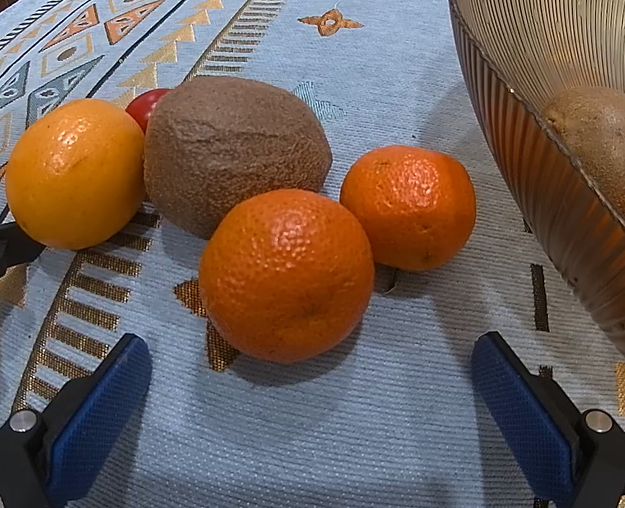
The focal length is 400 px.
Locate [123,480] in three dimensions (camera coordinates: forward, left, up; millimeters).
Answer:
(94, 55, -68)

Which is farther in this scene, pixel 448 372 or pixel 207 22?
pixel 207 22

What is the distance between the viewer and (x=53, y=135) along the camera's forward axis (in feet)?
0.335

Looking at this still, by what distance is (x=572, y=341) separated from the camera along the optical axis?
116 mm

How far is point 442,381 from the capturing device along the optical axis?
112 millimetres

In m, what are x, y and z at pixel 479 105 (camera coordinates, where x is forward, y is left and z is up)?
(0.094, -0.045, 0.039)

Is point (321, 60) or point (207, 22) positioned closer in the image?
point (321, 60)

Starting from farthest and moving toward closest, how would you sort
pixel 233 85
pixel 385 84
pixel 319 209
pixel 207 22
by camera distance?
pixel 207 22
pixel 385 84
pixel 233 85
pixel 319 209

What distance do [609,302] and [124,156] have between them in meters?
0.136

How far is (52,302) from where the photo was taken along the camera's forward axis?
0.125m

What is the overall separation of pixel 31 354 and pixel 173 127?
0.095m

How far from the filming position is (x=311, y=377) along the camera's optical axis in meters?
0.114

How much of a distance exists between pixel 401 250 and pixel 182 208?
64mm

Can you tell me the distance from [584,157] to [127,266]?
16.6 centimetres

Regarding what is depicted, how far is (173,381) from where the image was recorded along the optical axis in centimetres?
11.2

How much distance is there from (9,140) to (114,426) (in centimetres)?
19.2

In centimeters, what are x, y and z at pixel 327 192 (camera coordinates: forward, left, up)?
(15.1, -0.6, 2.3)

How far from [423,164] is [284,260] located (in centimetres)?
5.0

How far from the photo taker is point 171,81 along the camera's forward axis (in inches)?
7.71

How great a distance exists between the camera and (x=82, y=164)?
0.103m

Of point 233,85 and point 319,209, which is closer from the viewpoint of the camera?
point 319,209

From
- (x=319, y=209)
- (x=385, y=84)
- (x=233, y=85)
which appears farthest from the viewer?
(x=385, y=84)

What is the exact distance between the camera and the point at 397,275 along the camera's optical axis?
0.132m
